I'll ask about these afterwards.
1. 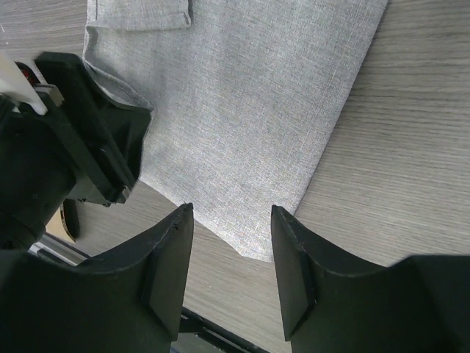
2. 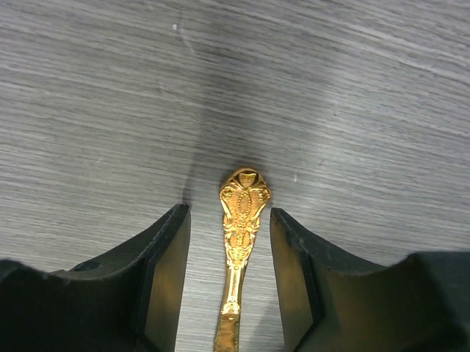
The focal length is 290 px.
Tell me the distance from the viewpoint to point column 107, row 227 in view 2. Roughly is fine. 160 mm
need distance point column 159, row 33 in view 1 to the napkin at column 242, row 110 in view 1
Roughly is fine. 101 mm
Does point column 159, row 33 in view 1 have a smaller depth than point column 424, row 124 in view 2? No
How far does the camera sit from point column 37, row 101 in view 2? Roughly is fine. 125 mm
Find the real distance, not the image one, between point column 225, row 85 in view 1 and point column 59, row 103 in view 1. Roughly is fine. 120 mm
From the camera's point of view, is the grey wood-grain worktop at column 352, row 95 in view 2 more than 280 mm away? No
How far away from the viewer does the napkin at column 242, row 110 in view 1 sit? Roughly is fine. 224 mm
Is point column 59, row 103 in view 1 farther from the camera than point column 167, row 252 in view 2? Yes
